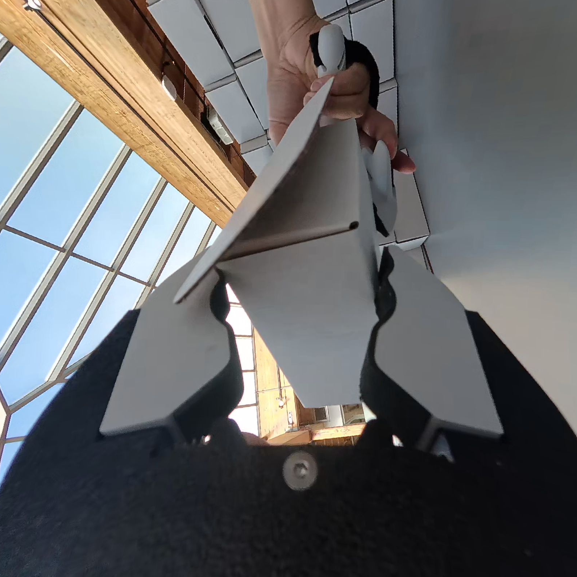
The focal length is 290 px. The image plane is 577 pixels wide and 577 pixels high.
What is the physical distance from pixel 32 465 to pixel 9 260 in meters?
5.352

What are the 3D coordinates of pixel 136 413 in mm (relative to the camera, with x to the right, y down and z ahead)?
(-31, 26, 65)

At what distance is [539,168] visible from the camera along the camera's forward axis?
0.152 metres

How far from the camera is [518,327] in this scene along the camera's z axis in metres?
0.231

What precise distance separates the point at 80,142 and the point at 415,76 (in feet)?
17.621

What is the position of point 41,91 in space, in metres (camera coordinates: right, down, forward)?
(-3.133, -2.524, 3.733)

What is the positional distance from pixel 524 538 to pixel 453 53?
0.299 m

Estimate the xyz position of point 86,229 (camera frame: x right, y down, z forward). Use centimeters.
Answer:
(-313.0, -93.8, 466.7)

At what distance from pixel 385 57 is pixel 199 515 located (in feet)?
1.706

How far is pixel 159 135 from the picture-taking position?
445.9 cm

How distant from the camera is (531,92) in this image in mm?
141

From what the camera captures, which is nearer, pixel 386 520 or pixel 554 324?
pixel 386 520

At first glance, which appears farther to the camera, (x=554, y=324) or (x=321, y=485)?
(x=554, y=324)

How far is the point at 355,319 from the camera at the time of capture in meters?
0.127

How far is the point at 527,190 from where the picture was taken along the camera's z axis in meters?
0.168

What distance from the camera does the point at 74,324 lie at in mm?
4913

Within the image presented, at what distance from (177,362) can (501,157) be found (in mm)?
233

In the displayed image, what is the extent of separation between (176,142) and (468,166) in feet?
17.136

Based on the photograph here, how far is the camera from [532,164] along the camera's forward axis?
15.7 centimetres

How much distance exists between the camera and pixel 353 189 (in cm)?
10.5
